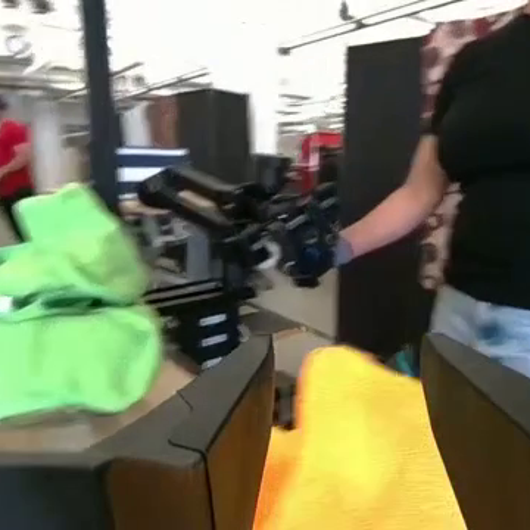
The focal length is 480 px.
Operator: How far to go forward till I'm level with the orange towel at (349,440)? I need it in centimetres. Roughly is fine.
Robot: 6 cm more.
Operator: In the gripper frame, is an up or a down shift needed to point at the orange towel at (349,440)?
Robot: Go down.
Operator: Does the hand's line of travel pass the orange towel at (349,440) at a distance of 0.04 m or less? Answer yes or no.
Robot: No
